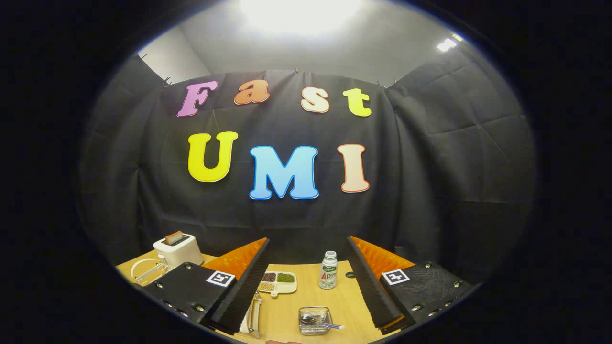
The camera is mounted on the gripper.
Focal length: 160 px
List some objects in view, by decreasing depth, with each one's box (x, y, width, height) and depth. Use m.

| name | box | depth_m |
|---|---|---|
| blue letter m | [250, 146, 69, 54] | 0.788 |
| orange letter a | [234, 80, 36, 25] | 0.767 |
| yellow letter u | [188, 131, 50, 51] | 0.685 |
| pink letter f | [177, 81, 41, 36] | 0.679 |
| white divided food tray | [258, 271, 39, 26] | 0.427 |
| white bottle | [319, 251, 19, 38] | 0.424 |

